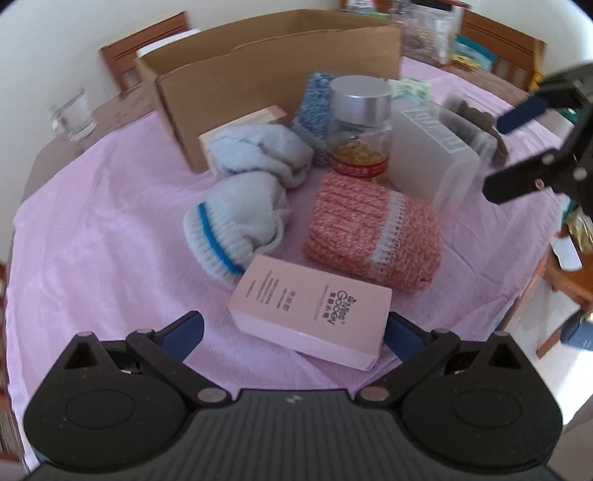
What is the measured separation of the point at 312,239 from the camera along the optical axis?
0.168 meters

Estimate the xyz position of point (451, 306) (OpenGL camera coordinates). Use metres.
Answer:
(0.100, -0.036, -0.151)

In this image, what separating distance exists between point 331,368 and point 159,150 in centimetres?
29.9

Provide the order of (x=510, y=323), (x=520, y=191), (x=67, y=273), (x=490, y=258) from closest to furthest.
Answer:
1. (x=520, y=191)
2. (x=510, y=323)
3. (x=490, y=258)
4. (x=67, y=273)

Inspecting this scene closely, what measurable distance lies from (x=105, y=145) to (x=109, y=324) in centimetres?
30.5

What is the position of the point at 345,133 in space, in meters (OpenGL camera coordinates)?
(0.032, 0.071, -0.158)

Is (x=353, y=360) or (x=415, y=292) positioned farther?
(x=415, y=292)

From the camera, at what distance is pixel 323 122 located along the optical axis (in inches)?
7.82

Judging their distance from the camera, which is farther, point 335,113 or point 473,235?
point 473,235

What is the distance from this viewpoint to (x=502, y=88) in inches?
14.05

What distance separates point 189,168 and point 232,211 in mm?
131

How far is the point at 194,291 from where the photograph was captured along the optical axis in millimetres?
176

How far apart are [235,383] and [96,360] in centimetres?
9.1

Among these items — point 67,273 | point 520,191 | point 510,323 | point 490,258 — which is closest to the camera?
point 520,191

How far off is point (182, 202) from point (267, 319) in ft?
0.496

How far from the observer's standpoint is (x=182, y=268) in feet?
0.618

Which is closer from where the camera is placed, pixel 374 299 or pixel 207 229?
pixel 374 299

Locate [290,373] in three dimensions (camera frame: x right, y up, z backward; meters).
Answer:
(-0.001, -0.069, -0.141)

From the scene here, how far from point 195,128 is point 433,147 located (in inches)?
7.46

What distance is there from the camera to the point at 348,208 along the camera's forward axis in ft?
0.528

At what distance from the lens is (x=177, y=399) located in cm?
5.5

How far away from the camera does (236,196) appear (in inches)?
6.41

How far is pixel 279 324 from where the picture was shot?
0.420 feet
